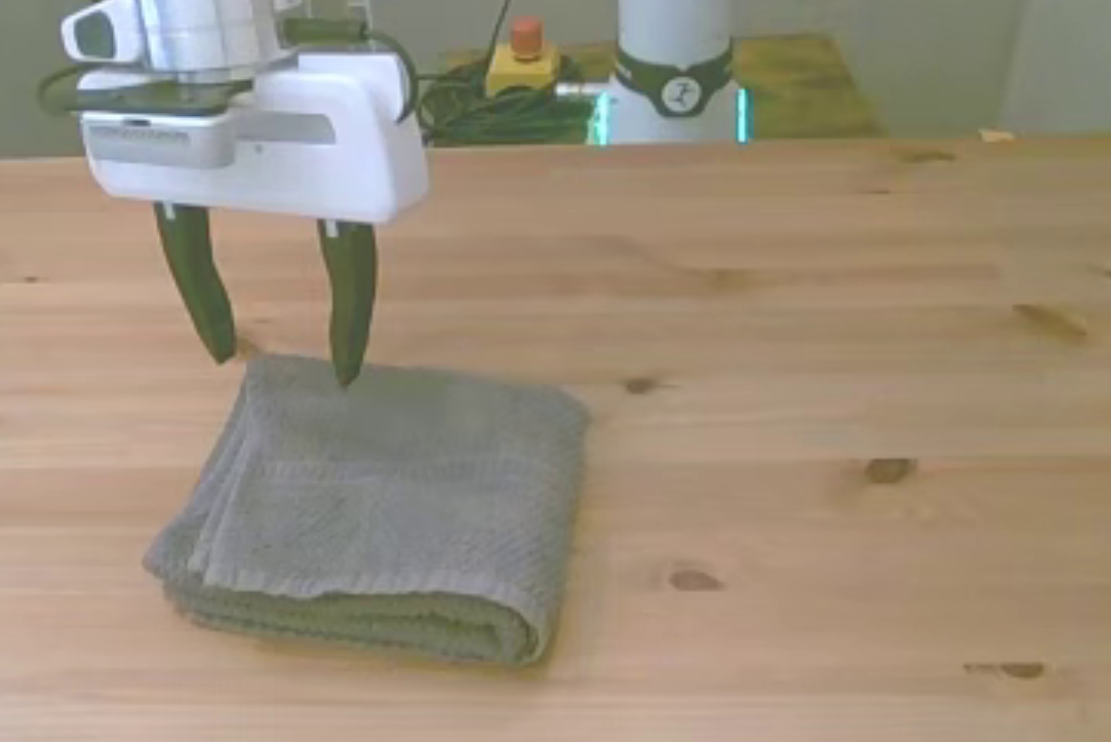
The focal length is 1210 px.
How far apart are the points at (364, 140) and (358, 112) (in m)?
0.013
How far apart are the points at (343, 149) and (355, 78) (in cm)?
3.6
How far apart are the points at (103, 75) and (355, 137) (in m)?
0.149
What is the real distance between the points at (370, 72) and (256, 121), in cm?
7.0
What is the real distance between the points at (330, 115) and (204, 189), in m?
0.099
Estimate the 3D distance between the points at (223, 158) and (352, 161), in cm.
8.0
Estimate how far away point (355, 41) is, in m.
0.566
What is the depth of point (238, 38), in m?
0.568
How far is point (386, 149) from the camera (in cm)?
57.0
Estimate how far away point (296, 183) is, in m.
0.598
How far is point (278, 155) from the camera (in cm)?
59.8
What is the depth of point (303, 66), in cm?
57.3
